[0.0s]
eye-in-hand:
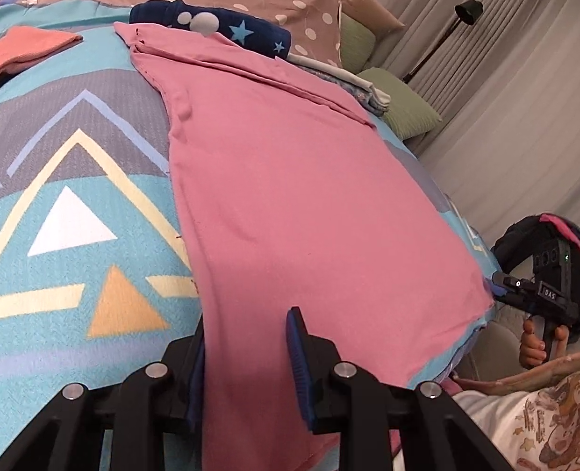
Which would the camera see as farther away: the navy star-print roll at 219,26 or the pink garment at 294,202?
the navy star-print roll
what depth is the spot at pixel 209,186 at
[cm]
16.0 cm
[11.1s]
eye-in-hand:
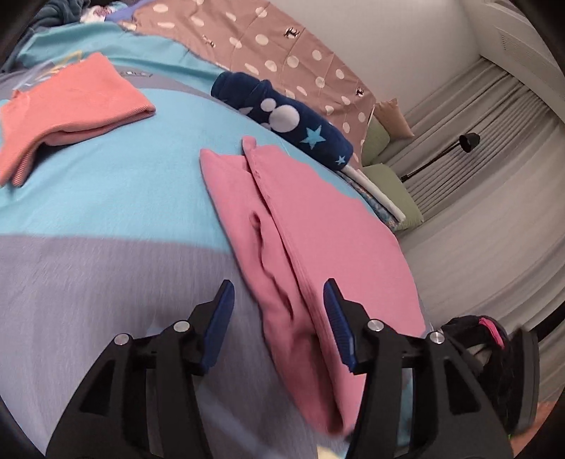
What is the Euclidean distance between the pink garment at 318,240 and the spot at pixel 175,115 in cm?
20.5 cm
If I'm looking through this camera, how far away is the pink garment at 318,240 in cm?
19.8 cm
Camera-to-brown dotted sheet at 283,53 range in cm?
80.7 cm
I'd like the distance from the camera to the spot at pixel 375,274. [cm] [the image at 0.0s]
18.9 cm
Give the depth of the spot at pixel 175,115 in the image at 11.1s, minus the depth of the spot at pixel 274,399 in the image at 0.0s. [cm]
9.5 cm
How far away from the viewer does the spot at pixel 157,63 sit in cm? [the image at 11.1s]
33.1 cm
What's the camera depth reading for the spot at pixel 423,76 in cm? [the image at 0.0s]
136.6 cm
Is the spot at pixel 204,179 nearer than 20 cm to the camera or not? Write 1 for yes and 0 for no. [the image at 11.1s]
1
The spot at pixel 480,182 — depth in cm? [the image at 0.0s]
122.4 cm
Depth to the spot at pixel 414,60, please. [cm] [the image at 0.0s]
141.3 cm
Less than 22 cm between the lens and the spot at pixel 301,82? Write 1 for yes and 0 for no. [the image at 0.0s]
0
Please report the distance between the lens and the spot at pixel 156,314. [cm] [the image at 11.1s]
8.9 cm
